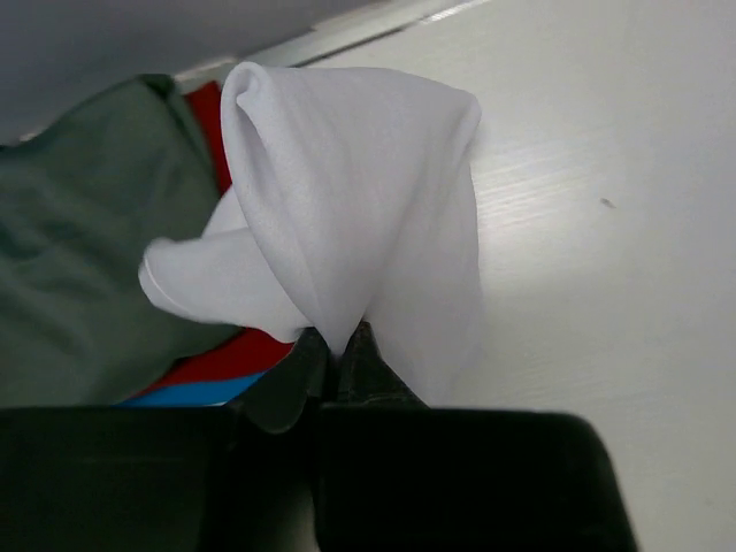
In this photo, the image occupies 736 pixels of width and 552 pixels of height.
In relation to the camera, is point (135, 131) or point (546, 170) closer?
point (135, 131)

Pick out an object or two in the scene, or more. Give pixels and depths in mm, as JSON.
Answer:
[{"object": "white t-shirt", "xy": [358, 196], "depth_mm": 143}]

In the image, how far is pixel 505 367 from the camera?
13.32 inches

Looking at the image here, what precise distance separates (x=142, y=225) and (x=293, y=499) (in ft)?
0.941

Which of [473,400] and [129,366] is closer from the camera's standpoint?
[129,366]

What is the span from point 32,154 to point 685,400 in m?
0.495

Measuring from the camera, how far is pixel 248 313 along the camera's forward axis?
193mm

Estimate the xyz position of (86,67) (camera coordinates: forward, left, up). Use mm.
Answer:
(334, 204, 159)

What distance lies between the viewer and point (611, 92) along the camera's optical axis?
1.035 feet

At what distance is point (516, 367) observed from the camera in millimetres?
337

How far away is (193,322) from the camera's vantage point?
1.001ft

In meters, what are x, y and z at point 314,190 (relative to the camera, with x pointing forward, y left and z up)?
(0.129, 0.013, 0.026)

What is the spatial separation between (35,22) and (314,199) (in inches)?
10.94

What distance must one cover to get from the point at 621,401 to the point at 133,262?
1.173ft

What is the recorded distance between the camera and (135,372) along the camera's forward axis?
1.034ft

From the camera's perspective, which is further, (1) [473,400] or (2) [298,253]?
(1) [473,400]

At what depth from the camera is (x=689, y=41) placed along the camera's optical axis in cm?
30.5

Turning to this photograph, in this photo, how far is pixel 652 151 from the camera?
1.023 feet
